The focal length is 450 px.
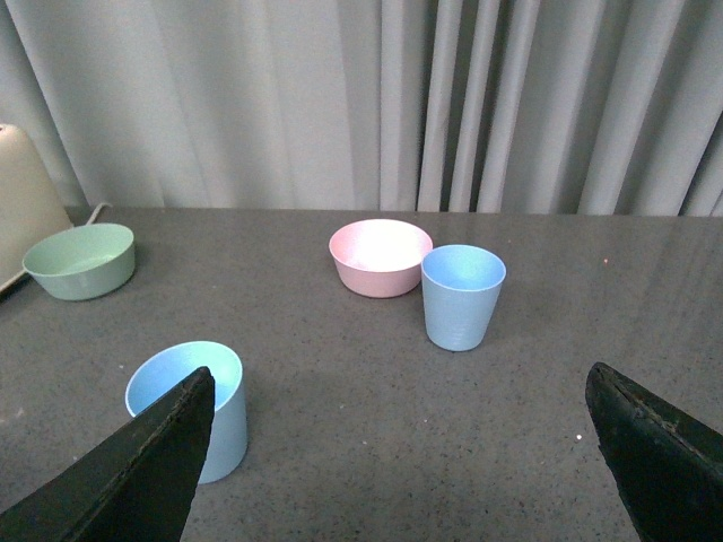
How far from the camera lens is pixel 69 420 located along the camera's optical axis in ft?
1.241

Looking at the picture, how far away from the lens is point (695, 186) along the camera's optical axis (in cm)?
66.2

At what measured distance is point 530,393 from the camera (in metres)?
0.393

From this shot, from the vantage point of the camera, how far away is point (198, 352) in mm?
341

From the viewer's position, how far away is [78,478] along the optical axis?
6.6 cm

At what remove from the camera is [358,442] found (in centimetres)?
35.5

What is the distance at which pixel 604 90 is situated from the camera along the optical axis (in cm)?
61.9

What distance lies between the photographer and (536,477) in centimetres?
32.7

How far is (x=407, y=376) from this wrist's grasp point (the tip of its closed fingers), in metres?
0.322

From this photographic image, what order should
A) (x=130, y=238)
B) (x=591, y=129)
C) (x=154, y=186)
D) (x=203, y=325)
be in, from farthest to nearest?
1. (x=154, y=186)
2. (x=591, y=129)
3. (x=130, y=238)
4. (x=203, y=325)

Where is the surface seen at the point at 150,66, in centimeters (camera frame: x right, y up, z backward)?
(-28.8, 28.8, -61.0)

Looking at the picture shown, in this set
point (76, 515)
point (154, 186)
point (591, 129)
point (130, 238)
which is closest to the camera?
point (76, 515)

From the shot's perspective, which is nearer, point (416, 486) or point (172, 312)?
point (416, 486)

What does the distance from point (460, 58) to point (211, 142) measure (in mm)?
373

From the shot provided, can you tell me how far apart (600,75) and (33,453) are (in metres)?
0.754

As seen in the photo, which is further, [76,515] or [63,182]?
[63,182]

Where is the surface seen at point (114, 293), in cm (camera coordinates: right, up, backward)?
(-29.6, -2.0, -53.5)

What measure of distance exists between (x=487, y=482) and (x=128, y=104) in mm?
674

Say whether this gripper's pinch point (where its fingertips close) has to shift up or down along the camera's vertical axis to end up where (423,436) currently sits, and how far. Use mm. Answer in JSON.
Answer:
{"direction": "down", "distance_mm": 105}

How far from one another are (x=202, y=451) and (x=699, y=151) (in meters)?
0.752

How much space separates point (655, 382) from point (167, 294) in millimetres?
517

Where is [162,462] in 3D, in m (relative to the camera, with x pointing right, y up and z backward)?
(-0.034, -0.032, -0.077)

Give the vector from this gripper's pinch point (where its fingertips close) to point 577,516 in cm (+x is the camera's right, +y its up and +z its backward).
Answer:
(13.9, -14.1, -20.2)

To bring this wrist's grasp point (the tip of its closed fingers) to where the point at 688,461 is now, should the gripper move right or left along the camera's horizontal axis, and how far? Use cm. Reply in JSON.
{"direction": "right", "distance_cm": 4.5}

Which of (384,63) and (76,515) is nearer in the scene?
(76,515)

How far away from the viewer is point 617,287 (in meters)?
0.529

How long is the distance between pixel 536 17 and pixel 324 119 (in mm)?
292
